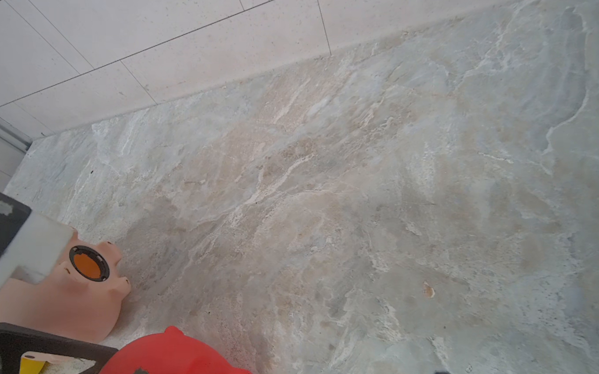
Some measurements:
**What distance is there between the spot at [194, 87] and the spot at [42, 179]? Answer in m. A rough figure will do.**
0.35 metres

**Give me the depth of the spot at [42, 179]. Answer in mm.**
559 millimetres

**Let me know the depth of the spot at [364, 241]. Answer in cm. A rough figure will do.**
27 centimetres

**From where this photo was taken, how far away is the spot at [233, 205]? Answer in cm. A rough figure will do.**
35 centimetres

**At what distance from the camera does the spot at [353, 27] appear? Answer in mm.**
413 millimetres

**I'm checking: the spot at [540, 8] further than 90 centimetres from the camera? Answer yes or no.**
no

